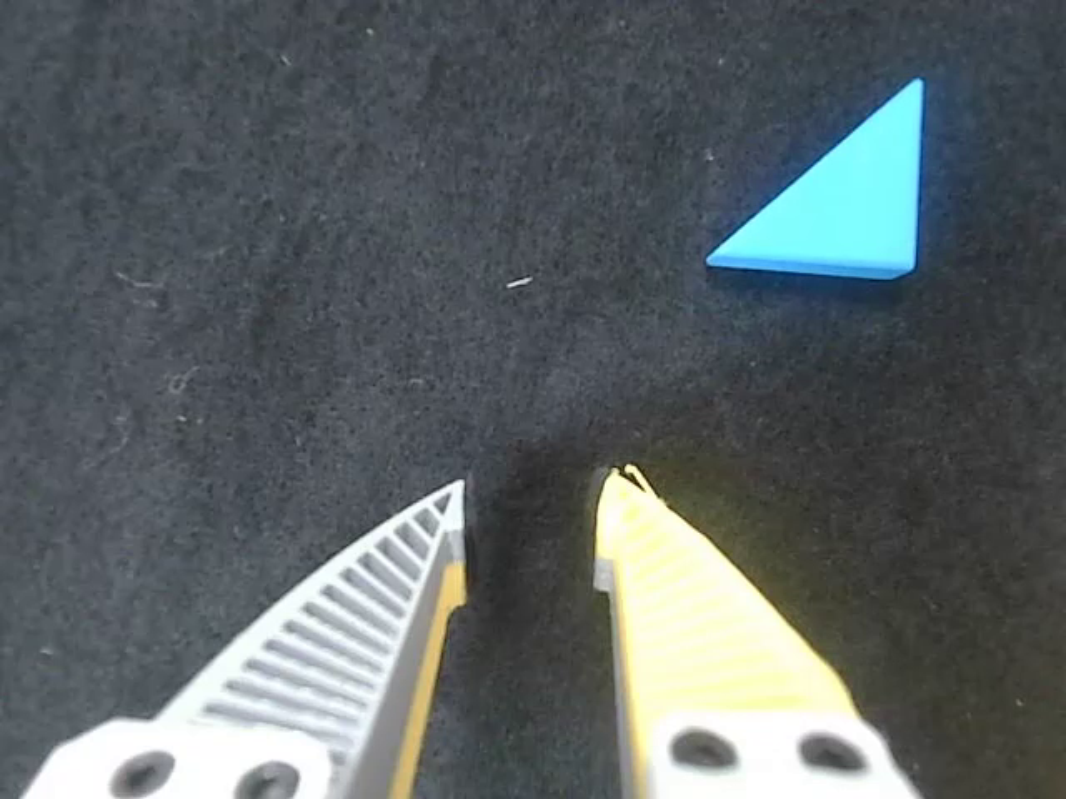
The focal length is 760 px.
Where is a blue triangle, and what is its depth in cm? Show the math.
Location: (850, 207)
Opposite edges: (811, 167), (904, 275)
Span in pixels = √((904 - 811)² + (275 - 167)²) = 143 px
Real span ≈ 2.4 cm
Distance = focal length · real span / span in pixels = 760 · 2.4 / 143 = 12.8 cm
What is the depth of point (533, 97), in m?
0.13
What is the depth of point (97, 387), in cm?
13.2
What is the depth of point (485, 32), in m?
0.13
